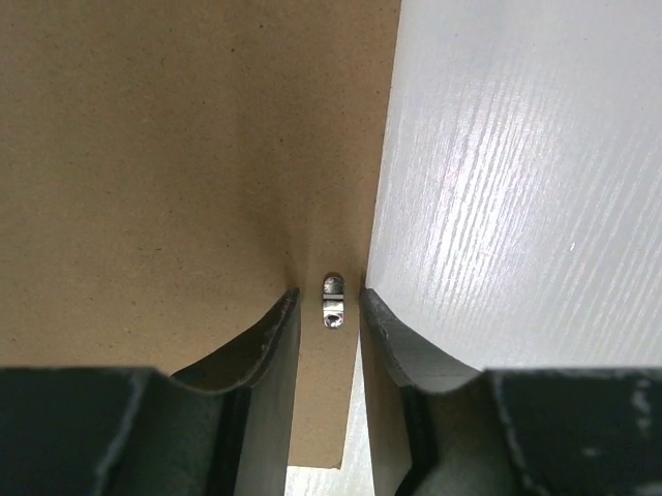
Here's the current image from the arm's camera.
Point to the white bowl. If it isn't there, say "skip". skip
Tell me the distance between the camera and the point at 371,161. Spell it out. Thirteen centimetres.
Which is more close to camera, the point at 547,104 or the point at 146,445? The point at 146,445.
metal clip visible? Return a boolean. True
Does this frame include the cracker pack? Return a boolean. False
